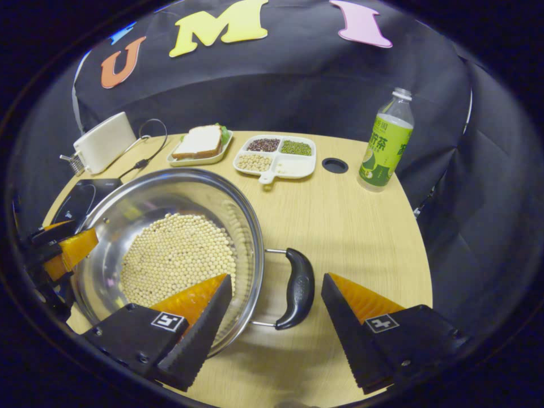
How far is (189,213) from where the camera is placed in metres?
0.254

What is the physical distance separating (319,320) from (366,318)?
116 millimetres

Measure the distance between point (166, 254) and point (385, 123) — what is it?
380mm

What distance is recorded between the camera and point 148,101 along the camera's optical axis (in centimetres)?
48.4

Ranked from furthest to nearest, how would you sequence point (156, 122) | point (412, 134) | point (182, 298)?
1. point (156, 122)
2. point (412, 134)
3. point (182, 298)

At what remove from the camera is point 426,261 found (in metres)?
0.185

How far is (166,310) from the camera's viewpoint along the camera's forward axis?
7.6 cm

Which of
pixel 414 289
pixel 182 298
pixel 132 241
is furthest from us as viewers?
pixel 132 241

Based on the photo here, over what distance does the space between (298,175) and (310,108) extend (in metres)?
0.352

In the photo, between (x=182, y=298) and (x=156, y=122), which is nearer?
(x=182, y=298)

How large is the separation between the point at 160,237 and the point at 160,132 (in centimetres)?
60.1

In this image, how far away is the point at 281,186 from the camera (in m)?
0.315

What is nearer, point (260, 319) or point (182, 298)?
point (182, 298)

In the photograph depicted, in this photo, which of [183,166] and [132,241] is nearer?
[132,241]

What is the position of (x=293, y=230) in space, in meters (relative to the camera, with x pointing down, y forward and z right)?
(0.042, 0.249, 0.030)

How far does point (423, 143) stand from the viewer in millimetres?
442

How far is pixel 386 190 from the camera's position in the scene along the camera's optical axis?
0.970ft

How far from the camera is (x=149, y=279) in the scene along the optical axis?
0.190 meters

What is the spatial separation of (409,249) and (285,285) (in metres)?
0.191

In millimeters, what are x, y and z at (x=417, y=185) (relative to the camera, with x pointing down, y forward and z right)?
(-96, 583, 613)

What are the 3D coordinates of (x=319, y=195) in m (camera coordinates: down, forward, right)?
(-0.017, 0.296, 0.080)

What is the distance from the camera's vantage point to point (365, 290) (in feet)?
0.331

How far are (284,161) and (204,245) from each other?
0.232 m
